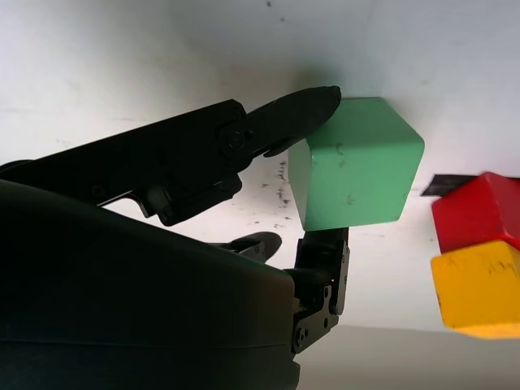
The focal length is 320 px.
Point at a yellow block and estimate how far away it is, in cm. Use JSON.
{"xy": [475, 278], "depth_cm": 19.0}
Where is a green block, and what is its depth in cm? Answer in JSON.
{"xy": [353, 171], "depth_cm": 12.6}
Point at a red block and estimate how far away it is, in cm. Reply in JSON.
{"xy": [479, 213], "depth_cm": 20.3}
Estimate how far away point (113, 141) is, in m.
0.074
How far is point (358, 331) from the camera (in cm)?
73.8
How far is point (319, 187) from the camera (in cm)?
13.0
